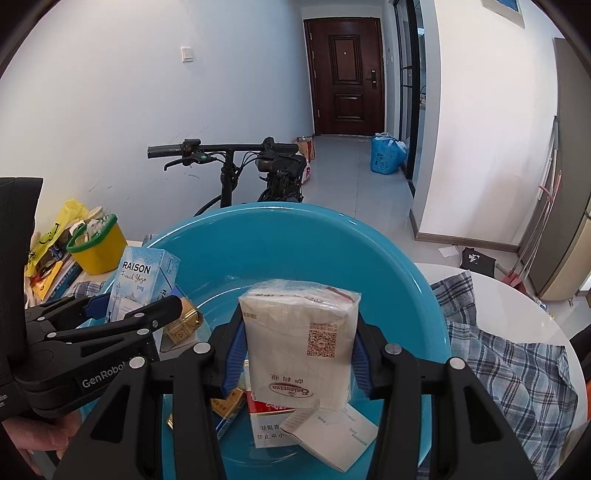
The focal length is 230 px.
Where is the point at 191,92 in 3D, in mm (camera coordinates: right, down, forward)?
(-532, -796, 885)

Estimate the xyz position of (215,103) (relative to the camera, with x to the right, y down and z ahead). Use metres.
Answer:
(-0.467, -0.852, 1.105)

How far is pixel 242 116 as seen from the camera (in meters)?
1.422

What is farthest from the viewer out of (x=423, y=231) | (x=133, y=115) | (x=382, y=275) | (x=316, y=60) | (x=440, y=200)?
(x=316, y=60)

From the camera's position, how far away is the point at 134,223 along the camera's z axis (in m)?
0.751

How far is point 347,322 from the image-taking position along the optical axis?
0.088m

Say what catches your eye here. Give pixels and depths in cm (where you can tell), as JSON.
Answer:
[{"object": "white table", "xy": [517, 295]}, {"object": "RAISON box", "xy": [142, 284], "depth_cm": 13.8}, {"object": "white plastic-wrapped tissue pack", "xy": [301, 332], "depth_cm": 9.1}, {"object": "red-white pack", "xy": [269, 421], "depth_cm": 14.9}, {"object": "white box", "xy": [332, 435], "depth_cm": 10.7}]

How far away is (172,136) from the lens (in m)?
0.866

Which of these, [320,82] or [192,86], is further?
[320,82]

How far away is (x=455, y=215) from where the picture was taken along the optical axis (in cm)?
121.4

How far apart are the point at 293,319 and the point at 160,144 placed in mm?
1049

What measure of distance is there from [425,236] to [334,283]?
4.667 feet

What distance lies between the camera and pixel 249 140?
1.589m

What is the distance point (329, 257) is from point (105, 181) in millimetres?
826

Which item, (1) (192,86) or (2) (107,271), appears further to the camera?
(1) (192,86)

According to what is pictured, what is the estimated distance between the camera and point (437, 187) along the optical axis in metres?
1.144

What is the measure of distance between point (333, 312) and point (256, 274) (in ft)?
0.721

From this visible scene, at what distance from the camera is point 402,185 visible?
2032 millimetres
